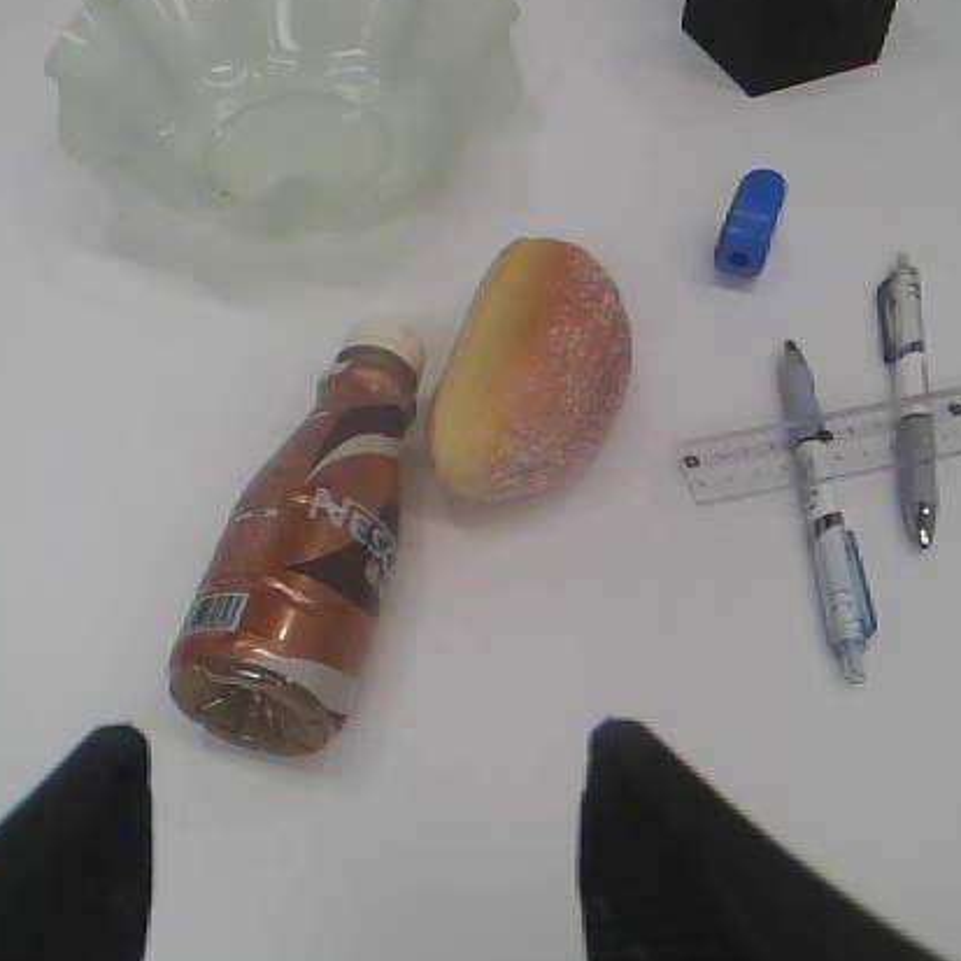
Suppose the image were accidentally flipped horizontally. Would the bread at (534, 373) then show up to the left or right of the bottle at (310, 552)?
Left.
In a mirrored copy of the camera image, which side of the bread at (534, 373) would the bottle at (310, 552) appear on: left or right?
Right.
To find the plate at (287, 87) in a copy of this photo rotated 180 degrees, should you look on the right or left?
Right.
